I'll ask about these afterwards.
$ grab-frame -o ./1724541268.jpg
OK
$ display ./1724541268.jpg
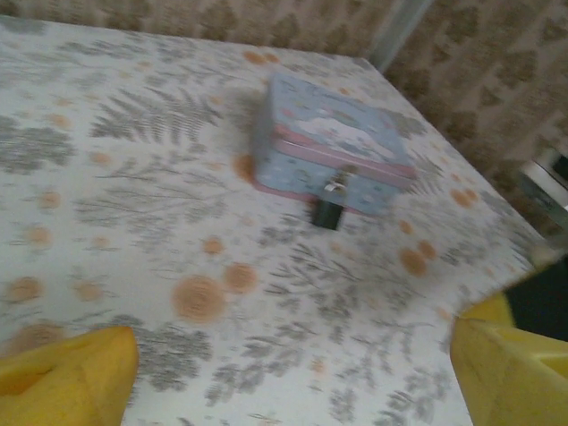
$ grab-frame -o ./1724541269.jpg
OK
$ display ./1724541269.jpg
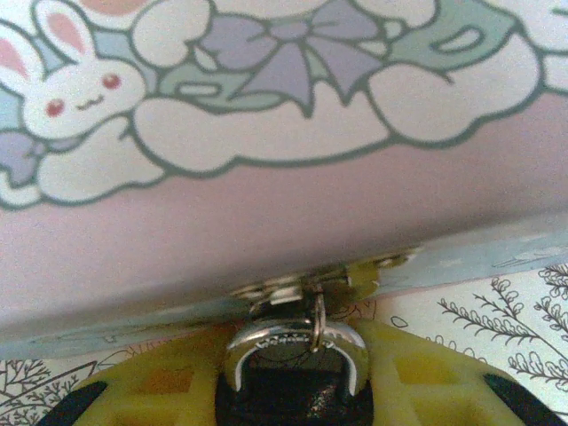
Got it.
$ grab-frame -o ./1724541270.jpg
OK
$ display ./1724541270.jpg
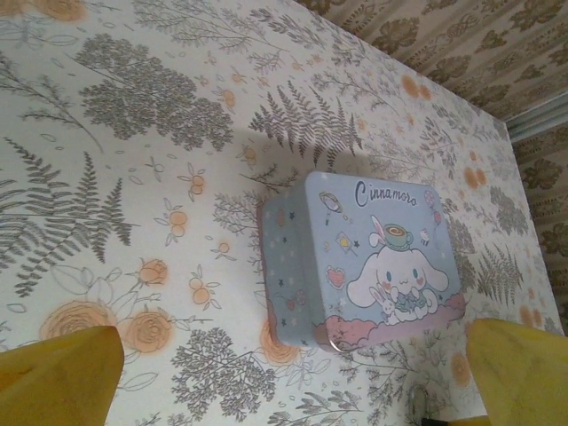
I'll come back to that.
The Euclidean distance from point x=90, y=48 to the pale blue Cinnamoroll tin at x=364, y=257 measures 263 millimetres.
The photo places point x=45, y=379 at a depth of 66 millimetres.
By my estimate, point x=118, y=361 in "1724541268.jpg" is 83 millimetres from the camera.
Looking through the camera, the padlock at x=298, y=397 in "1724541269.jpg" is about 73 millimetres away.
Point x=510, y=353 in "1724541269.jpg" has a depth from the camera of 92 millimetres.
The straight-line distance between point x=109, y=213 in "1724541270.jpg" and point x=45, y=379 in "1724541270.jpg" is 191 millimetres.
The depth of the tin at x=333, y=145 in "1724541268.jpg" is 362 millimetres.
